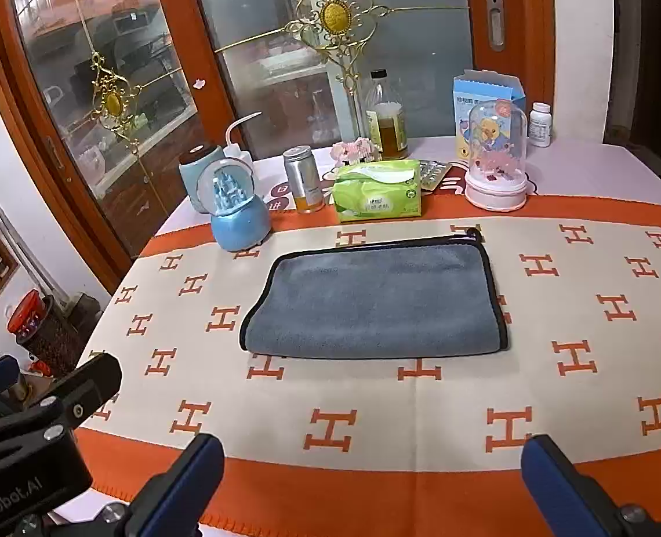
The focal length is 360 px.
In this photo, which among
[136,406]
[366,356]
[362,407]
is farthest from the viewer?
[136,406]

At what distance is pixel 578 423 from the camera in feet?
0.825

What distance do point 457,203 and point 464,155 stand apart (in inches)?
7.34

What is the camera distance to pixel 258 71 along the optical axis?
0.787 metres

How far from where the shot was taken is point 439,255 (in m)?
0.448

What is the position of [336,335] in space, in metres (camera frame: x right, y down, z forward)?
(0.006, 0.073, 0.381)

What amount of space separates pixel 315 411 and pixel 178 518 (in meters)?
0.275

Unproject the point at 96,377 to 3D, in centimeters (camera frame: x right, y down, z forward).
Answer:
(-9.8, 3.9, 11.8)

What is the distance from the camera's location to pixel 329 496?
267 mm

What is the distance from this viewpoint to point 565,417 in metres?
0.261

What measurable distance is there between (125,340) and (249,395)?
0.922 ft

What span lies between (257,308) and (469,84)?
537 millimetres

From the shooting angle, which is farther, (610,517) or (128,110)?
(128,110)

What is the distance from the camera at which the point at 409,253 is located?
18.36 inches

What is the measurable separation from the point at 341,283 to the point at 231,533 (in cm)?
31.8

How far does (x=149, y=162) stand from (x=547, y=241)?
43.93 inches

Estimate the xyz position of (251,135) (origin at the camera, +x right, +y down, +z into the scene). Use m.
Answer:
(-0.218, -0.368, 0.911)

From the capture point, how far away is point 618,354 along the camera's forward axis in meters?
0.288

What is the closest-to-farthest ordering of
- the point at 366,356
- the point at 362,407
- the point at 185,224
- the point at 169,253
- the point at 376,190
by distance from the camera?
the point at 362,407, the point at 366,356, the point at 376,190, the point at 169,253, the point at 185,224

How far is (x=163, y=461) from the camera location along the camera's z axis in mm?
329

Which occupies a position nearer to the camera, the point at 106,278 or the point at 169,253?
the point at 169,253

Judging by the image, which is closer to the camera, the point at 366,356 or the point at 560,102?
the point at 366,356

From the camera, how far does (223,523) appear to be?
263mm
